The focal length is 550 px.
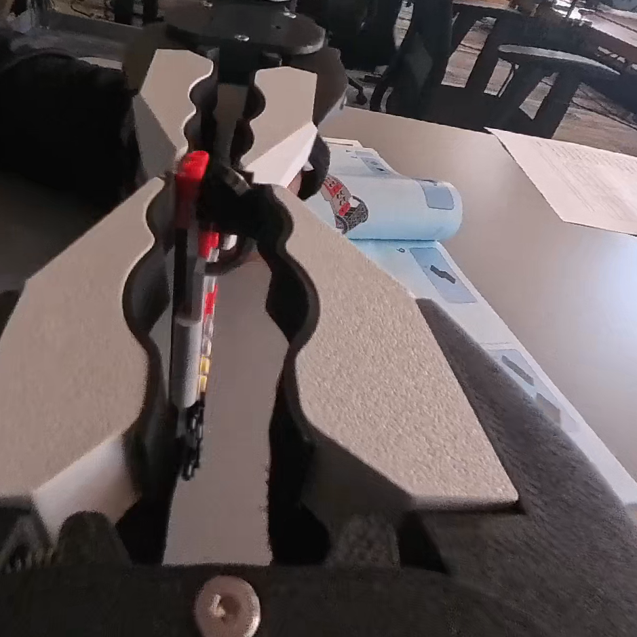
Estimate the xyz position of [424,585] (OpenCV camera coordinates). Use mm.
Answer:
(9, 25, 60)

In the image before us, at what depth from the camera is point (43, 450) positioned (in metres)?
0.067

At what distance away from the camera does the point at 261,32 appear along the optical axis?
0.711 ft

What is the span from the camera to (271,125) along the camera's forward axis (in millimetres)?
174

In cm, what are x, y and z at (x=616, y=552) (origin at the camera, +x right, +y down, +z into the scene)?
(3.1, 2.4, 7.1)

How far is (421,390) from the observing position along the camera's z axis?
8.4 cm

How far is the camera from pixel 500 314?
37.6cm

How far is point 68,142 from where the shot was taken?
313 millimetres

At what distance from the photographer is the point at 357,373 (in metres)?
0.084

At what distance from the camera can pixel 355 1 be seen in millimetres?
2068

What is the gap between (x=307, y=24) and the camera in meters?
0.231
